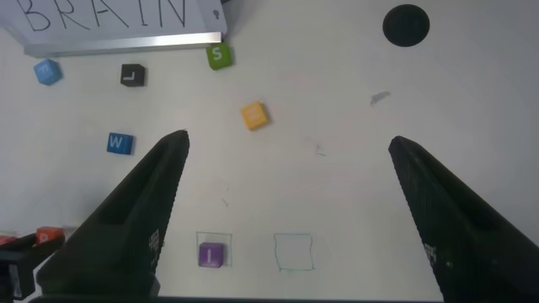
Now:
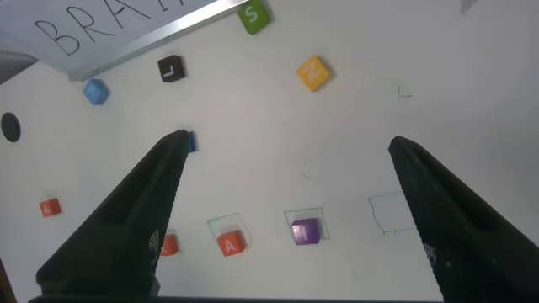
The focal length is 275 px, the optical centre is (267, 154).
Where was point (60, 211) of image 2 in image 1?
out of view
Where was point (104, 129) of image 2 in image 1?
[42, 109]
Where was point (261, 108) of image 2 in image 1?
[203, 132]
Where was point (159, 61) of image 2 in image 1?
[123, 65]
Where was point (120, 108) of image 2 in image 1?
[68, 95]
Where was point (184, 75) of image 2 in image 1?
[143, 84]
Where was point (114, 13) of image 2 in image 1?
[96, 12]
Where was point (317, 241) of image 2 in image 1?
[218, 266]
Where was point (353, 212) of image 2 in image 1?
[258, 244]
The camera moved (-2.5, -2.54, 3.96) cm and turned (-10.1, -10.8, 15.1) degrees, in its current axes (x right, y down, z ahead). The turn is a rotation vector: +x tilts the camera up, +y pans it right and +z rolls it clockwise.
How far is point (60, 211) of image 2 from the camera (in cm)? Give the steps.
Match in image 1: out of view, so can't triangulate
Depth by eye ≈ 52.1 cm
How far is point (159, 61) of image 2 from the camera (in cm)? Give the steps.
Match in image 1: (123, 65)
Lens distortion: small
With the camera's turn undone = (123, 65) rotated by (10.1, 10.8, -15.1) degrees = (154, 53)
Shift in y = 53 - 61 = -8 px, too small to triangulate
Depth by eye ≈ 37.6 cm
